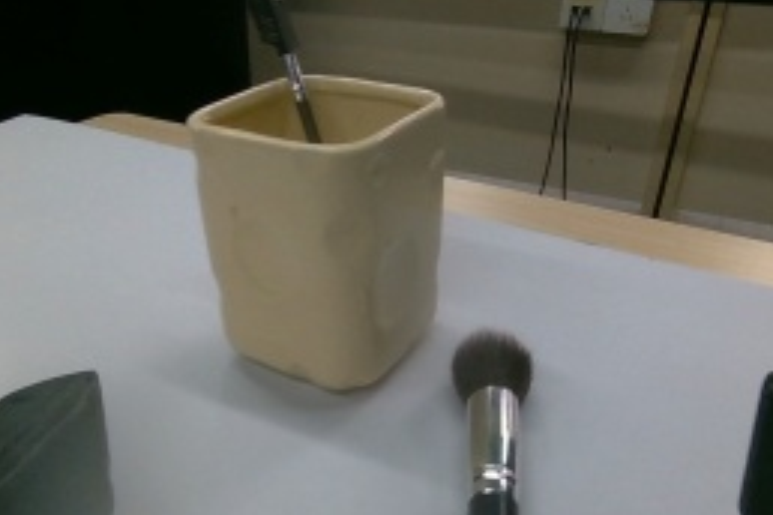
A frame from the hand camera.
The length of the cream cup is about fourteen centimetres.
For the cream cup, the width is nine centimetres.
The segment joining the brush at pixel (495, 486) and the cream cup at pixel (325, 229) has a length of ten centimetres.
The cream cup sits twenty-three centimetres from the camera.
